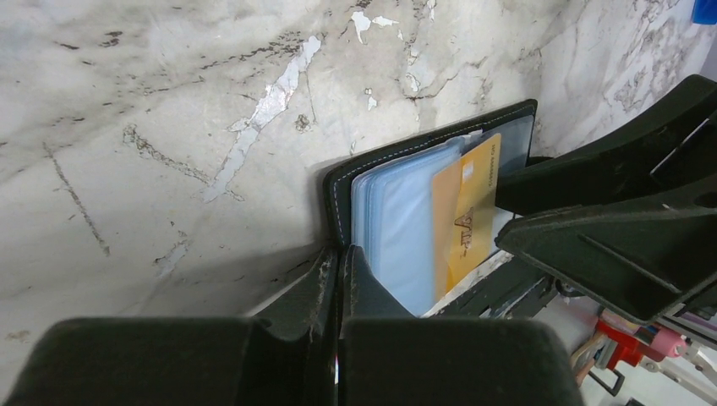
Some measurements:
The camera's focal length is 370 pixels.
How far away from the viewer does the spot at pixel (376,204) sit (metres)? About 0.143m.
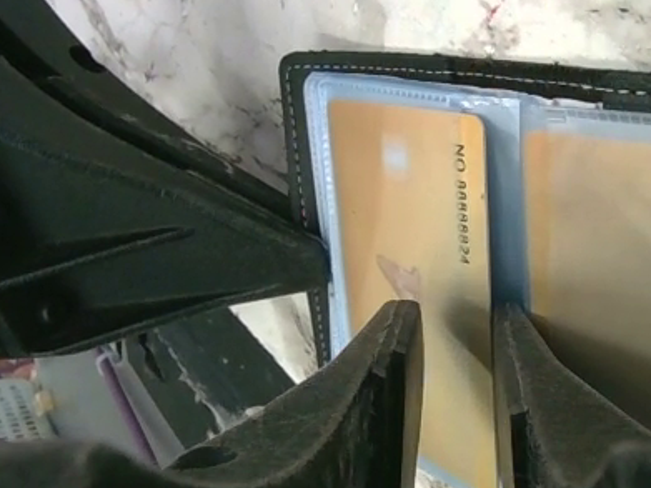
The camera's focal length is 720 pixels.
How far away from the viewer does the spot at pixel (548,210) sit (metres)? About 0.125m.
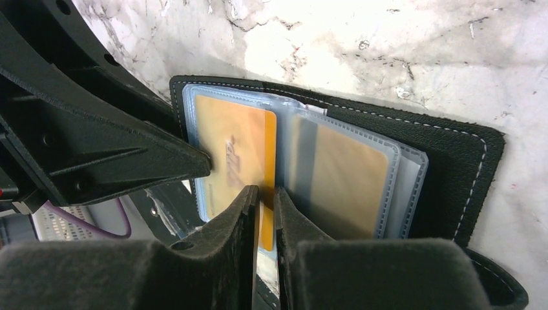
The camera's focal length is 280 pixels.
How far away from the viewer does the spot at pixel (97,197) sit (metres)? About 0.156m.
